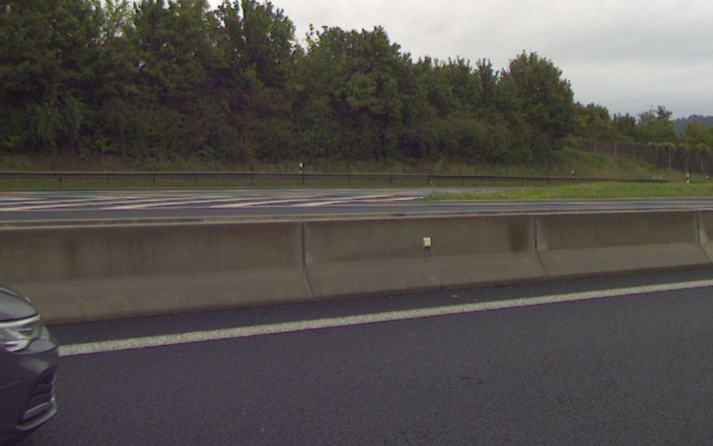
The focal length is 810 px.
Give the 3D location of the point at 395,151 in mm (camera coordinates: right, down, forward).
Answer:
(2883, -5344, 62870)

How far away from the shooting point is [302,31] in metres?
61.1

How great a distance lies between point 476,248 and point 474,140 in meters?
61.3

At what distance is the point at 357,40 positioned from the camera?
60587 mm

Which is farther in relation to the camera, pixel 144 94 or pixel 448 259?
pixel 144 94

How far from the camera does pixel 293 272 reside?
8398 mm

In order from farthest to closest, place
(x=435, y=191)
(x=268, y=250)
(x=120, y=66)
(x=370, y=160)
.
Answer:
(x=370, y=160)
(x=120, y=66)
(x=435, y=191)
(x=268, y=250)

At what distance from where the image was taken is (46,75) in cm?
4055

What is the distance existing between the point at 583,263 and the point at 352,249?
3.68m

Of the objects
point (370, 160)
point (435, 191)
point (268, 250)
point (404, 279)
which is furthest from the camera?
point (370, 160)

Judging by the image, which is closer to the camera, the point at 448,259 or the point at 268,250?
the point at 268,250

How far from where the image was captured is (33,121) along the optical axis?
40858 millimetres

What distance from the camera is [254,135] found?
171 feet

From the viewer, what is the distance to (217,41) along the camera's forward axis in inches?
2013

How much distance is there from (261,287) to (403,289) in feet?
5.67

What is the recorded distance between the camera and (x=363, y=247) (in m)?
8.96

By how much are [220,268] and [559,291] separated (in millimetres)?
3812

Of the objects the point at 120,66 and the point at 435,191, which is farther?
the point at 120,66

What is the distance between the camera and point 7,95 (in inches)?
1617

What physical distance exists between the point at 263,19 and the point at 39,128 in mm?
19492

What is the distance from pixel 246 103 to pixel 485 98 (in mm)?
29228

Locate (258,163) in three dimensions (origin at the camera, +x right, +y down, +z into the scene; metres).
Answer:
(-6.29, -3.61, 50.99)

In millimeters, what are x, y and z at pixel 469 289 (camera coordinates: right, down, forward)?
(1209, 686, 9156)
